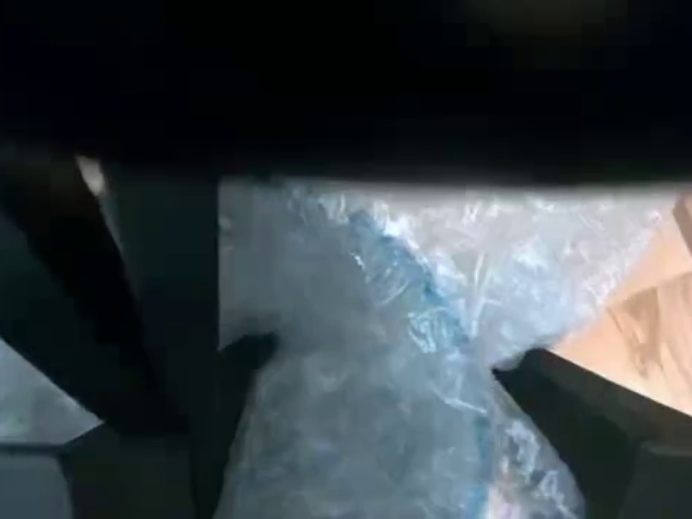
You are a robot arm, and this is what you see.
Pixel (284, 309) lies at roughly 0.100 m from the camera.
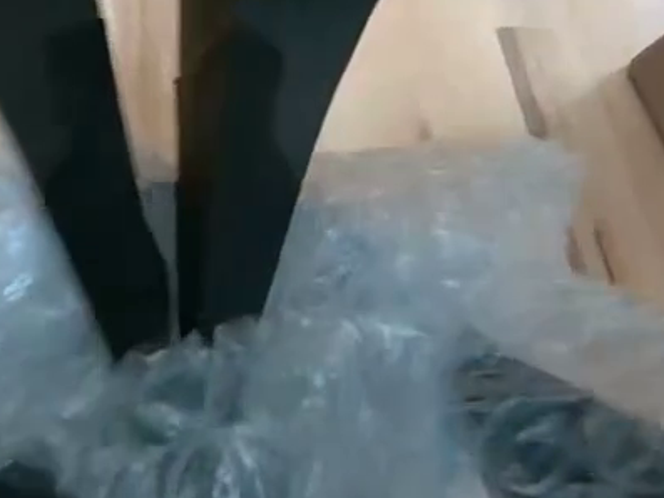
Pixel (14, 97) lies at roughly 0.075 m from the camera.
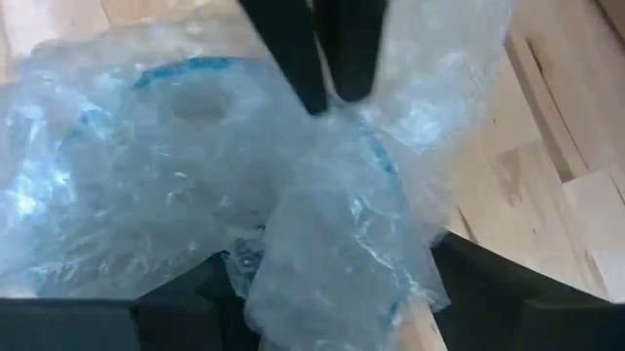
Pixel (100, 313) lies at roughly 0.034 m from the camera.
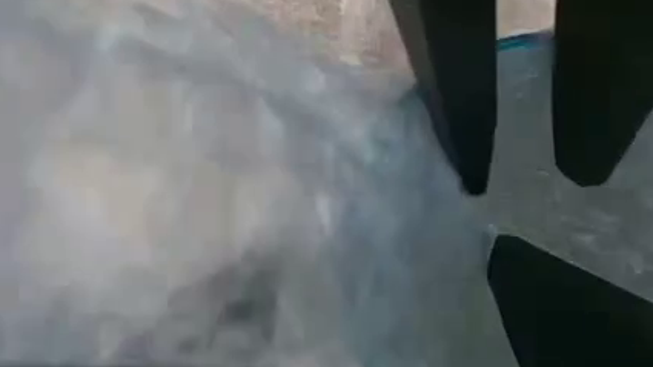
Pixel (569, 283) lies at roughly 0.080 m from the camera.
